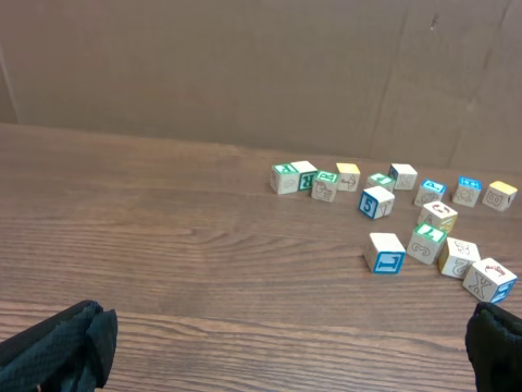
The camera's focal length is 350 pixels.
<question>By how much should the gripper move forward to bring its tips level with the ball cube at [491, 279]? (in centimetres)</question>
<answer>~19.5cm</answer>
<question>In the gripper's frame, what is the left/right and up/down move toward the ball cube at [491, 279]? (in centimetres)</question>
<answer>20.3cm to the right / 14.5cm down</answer>
